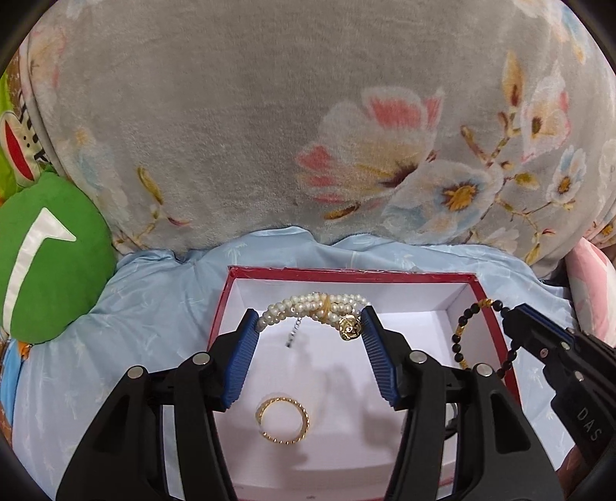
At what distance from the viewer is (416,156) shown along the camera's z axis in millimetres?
272

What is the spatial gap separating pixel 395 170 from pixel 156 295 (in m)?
0.402

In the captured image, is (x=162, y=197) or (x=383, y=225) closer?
(x=162, y=197)

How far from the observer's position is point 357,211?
0.353 metres

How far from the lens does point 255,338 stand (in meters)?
0.108

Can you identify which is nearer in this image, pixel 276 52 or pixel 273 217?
pixel 276 52

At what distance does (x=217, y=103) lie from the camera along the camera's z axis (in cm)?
21.1

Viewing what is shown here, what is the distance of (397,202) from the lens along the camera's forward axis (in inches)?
13.43

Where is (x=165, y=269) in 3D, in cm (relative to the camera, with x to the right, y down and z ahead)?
(-25.0, 3.3, 36.3)

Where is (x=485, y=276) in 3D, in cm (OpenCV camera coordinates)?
(34.5, 5.2, 36.4)

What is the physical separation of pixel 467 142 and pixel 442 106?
73mm

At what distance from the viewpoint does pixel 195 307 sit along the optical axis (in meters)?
0.314

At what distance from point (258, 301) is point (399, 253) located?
8.73 inches

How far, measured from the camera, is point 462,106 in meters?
0.206

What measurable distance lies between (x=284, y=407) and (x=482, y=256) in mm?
455

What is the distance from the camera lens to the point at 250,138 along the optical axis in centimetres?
25.1

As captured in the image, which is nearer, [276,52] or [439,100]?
[276,52]
